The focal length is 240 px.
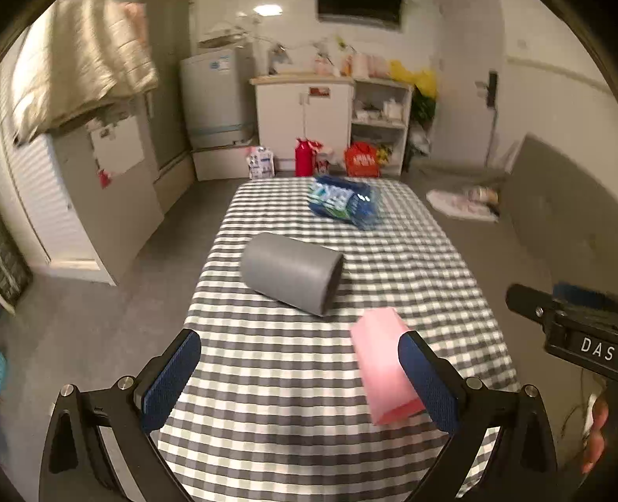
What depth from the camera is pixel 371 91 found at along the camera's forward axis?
168.1cm

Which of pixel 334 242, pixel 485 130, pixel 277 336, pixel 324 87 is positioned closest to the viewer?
pixel 277 336

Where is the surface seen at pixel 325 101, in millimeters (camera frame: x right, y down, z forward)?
(135, -1133, 1571)

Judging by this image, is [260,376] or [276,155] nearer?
[260,376]

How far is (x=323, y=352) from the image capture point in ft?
0.756

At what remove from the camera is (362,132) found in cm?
187.5

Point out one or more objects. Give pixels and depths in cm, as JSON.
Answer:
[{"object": "checked tablecloth", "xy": [307, 387], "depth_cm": 20.1}, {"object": "pink cup", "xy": [383, 371], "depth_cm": 16.3}, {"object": "grey cup", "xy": [291, 277], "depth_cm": 23.5}]

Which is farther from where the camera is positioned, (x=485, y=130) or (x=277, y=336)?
(x=485, y=130)

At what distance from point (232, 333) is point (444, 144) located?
2.150 metres

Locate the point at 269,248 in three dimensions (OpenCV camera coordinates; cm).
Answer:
(-4.1, -0.3, 25.0)

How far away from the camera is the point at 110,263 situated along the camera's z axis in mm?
890

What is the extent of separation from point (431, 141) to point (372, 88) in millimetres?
736

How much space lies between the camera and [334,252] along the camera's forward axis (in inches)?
9.61

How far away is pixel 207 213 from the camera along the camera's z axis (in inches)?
56.55

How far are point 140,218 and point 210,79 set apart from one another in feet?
3.645

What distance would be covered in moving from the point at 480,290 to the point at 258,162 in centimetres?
174.6

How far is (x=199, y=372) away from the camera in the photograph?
204 millimetres

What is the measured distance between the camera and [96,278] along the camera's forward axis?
0.918 metres
